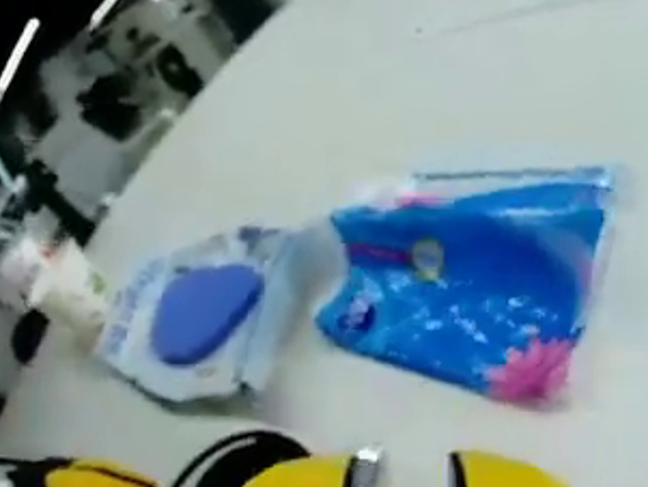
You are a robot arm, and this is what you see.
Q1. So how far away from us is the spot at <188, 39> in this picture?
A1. 144.6 inches.

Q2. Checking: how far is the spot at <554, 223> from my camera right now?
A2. 6.0 inches.

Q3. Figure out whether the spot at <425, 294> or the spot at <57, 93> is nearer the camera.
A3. The spot at <425, 294>.

